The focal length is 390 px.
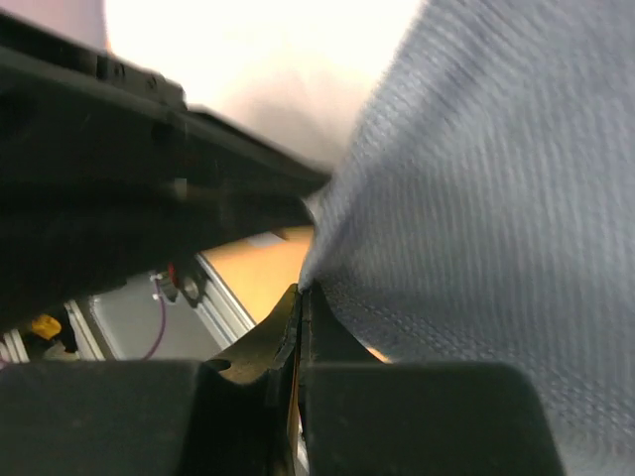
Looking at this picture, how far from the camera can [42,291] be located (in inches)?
3.20

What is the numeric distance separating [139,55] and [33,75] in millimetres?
460

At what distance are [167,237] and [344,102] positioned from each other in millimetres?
195

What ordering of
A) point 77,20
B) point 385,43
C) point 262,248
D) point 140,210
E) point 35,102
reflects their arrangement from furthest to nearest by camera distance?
1. point 77,20
2. point 262,248
3. point 385,43
4. point 140,210
5. point 35,102

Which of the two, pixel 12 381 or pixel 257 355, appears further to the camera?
pixel 257 355

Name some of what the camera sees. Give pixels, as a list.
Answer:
- pillowcase [496, 198]

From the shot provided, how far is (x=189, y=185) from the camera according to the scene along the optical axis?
10.6 cm

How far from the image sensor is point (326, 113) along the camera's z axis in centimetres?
27.9

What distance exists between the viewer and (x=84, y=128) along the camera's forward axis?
0.080 m

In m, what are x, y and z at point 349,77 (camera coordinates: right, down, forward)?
(0.020, -0.108, 0.258)

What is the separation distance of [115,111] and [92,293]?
4.2cm

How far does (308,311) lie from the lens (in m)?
0.111

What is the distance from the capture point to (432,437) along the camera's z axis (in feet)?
0.098

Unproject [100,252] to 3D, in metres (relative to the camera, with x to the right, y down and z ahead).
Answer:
(-0.051, 0.003, 0.091)

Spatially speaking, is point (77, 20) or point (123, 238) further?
point (77, 20)

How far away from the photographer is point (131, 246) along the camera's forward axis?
0.320 feet

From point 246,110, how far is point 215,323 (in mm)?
273

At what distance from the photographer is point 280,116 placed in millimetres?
314
